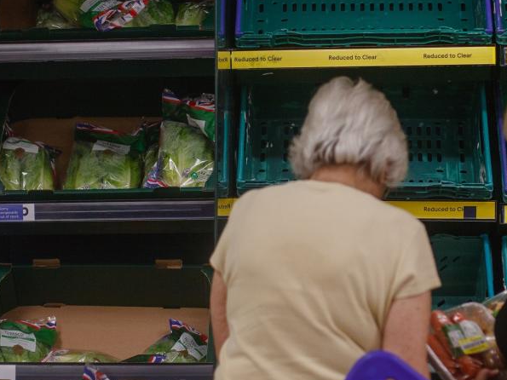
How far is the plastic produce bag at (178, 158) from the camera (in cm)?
288.1
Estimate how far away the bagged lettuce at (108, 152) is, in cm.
298.4
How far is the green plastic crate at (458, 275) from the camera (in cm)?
292.4
